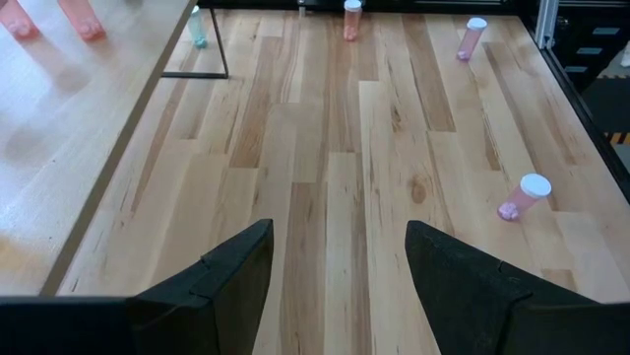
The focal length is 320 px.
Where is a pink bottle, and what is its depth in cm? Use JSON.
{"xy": [533, 190], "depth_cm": 31.3}
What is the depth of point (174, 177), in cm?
39.3
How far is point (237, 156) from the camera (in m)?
0.412
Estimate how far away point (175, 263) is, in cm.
33.2
